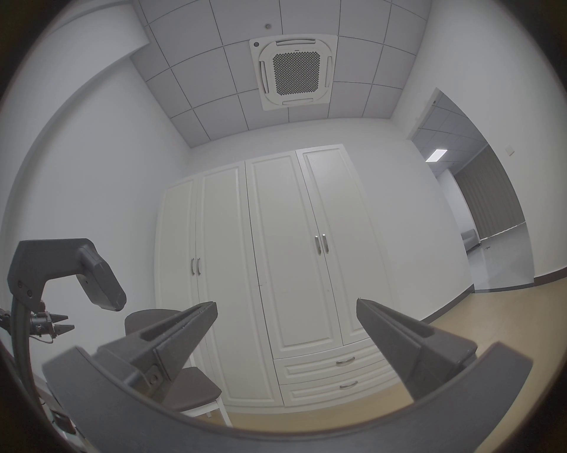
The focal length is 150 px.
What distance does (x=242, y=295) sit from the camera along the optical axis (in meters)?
0.819

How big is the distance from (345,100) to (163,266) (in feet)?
9.422

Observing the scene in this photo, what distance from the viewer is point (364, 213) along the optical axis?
918mm

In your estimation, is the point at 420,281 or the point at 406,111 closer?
the point at 420,281

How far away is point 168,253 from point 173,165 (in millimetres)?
1320

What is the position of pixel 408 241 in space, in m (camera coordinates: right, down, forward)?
(1.331, 0.158, 1.356)

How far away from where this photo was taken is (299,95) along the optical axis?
1592 millimetres

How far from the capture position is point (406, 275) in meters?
1.258

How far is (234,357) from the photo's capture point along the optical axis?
27.69 inches

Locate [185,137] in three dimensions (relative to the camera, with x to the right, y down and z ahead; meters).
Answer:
(-1.439, -1.320, 1.823)

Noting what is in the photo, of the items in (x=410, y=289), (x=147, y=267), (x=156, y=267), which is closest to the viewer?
(x=156, y=267)

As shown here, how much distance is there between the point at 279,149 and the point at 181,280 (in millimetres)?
1779

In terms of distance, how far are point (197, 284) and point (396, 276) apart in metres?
1.685

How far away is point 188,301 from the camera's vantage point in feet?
2.688

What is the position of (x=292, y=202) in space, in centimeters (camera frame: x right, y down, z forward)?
(5.8, -15.9, 97.6)

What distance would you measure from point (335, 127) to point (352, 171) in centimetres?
144.1

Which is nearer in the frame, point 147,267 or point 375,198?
point 147,267

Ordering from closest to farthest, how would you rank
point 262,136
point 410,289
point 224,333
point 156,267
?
point 224,333 < point 156,267 < point 410,289 < point 262,136

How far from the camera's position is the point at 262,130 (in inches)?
79.13

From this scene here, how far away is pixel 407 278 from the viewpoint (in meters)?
1.247

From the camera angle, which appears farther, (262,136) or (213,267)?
(262,136)

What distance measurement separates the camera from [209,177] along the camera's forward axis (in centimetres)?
109.5

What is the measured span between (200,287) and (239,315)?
30.2cm
